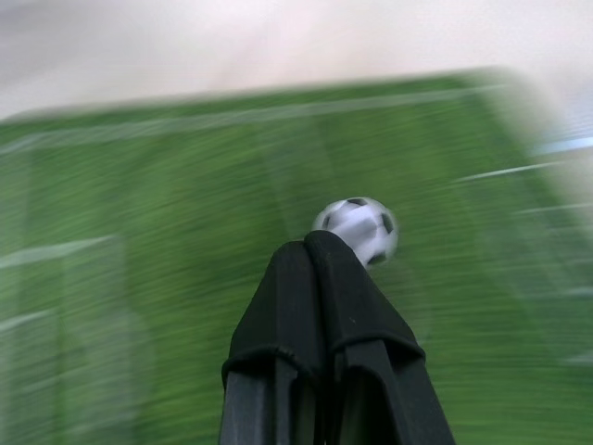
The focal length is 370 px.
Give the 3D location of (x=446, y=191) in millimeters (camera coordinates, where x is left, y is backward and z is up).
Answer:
(-72, -169, 14)

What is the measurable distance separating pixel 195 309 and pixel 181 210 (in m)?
0.041

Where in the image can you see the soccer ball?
(360, 227)

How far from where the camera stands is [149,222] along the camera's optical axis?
0.139 metres

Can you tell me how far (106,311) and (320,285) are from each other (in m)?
0.084

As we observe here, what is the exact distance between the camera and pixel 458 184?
172 millimetres

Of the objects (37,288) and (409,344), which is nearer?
(409,344)

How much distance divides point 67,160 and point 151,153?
3.3cm

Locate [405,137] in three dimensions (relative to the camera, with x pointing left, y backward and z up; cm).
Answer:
(-5.7, -18.4, 4.2)

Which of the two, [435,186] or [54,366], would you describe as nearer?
[54,366]

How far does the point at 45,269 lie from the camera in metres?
0.125

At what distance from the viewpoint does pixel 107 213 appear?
0.139 m

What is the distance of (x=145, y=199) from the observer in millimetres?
144

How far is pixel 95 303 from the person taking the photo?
0.398 ft

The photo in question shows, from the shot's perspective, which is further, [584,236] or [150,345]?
[584,236]

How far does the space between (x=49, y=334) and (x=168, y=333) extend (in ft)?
0.123

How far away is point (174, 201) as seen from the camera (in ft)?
0.476

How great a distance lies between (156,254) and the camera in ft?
0.433
